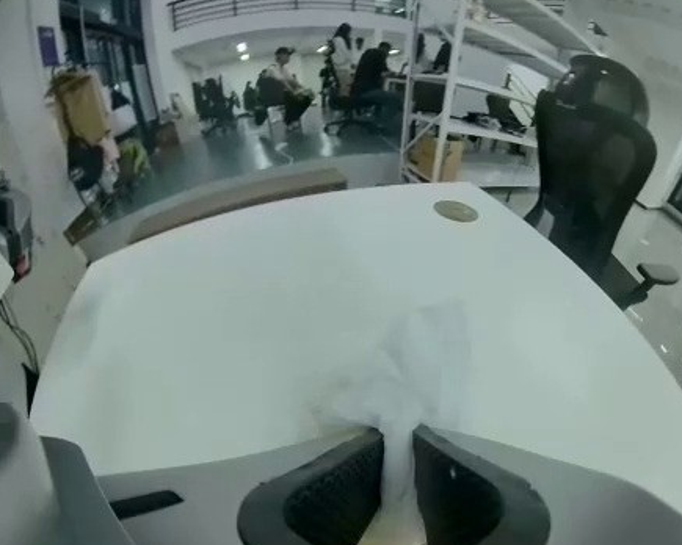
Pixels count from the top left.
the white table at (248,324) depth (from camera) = 0.176 m
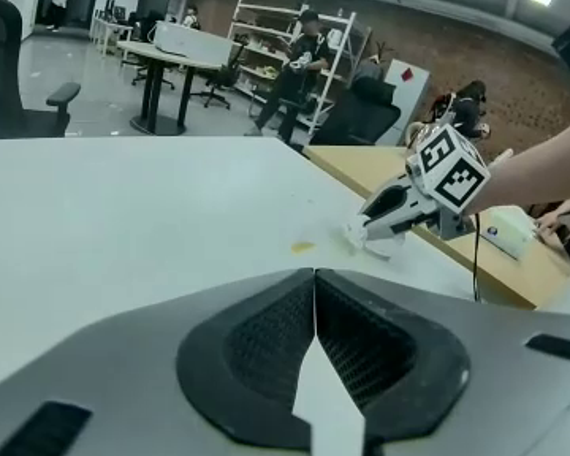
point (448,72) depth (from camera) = 2.369 m
